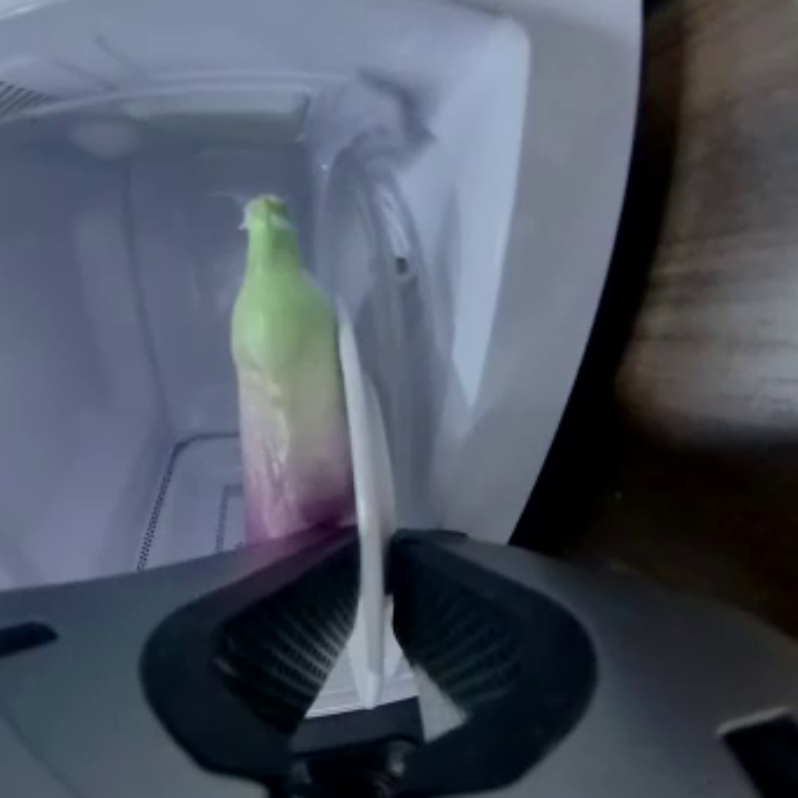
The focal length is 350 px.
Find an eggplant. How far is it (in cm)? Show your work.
Position in the image: (287, 380)
Opposite edges: (235, 370), (339, 359)
Span in pixels = sqrt((339 - 235)**2 + (370 - 359)**2) = 105 px
Actual span ~ 3.1 cm
Distance from the camera = focal length * actual span / span in pixels = 350 * 3.1 / 105 = 10.3 cm
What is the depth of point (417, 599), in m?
0.083
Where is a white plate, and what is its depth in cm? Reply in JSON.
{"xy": [361, 464], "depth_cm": 9.8}
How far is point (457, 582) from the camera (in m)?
0.069
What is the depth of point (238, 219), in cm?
28.6
